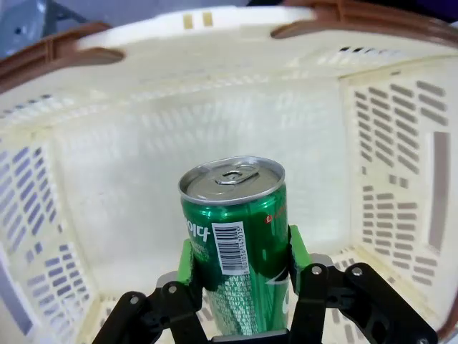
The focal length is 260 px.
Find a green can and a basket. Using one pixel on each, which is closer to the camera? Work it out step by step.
Green can: pixel (232, 196), depth ≈ 10.9 cm
Basket: pixel (333, 89), depth ≈ 28.9 cm
Comparison: 10.9 < 28.9
Answer: green can
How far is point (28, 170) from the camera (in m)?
0.208
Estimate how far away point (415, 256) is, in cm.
20.4
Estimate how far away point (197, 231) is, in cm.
11.6
